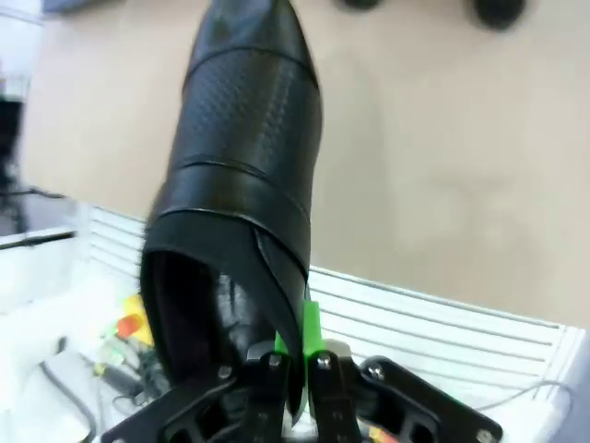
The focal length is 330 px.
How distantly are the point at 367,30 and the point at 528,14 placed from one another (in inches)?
7.70

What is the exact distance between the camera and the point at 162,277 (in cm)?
14.1

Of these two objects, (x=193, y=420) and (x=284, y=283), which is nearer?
(x=193, y=420)

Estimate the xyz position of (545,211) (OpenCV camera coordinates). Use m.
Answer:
(0.260, -0.018, 0.278)

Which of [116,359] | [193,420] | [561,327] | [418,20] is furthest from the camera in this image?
[116,359]

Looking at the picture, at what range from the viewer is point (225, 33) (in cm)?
16.4

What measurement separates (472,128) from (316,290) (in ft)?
1.08

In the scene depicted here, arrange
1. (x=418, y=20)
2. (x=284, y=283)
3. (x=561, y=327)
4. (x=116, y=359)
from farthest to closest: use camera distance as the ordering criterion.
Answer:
(x=116, y=359) → (x=561, y=327) → (x=418, y=20) → (x=284, y=283)

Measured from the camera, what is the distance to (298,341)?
126 mm

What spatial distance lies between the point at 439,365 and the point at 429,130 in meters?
0.36

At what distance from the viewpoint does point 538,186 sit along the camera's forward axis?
10.94 inches

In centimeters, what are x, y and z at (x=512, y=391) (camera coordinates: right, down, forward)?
(36.1, 27.0, 42.4)

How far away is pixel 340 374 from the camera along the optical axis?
0.11 metres

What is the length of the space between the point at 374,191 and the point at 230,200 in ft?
0.78

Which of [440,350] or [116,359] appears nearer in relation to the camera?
[440,350]

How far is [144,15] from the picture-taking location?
0.40 m

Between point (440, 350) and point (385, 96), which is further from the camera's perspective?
point (440, 350)

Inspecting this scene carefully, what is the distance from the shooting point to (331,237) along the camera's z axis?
357mm

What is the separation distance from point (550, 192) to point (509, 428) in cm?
40.1

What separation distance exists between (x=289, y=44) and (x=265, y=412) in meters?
0.17

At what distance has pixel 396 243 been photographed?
1.100 feet

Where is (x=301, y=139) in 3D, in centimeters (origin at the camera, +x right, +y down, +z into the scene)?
(0.4, -4.3, 15.8)

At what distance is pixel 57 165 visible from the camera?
50.0 centimetres
